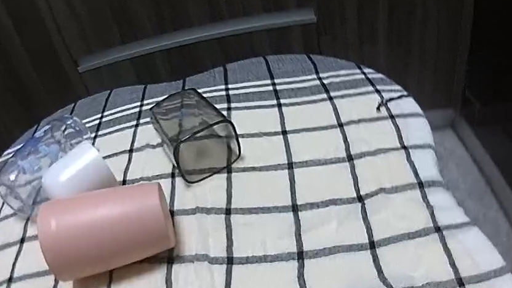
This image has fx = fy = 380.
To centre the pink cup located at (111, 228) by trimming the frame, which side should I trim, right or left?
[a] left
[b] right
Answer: [b]
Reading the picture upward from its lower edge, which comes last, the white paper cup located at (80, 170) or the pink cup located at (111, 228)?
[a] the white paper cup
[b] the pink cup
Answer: [a]
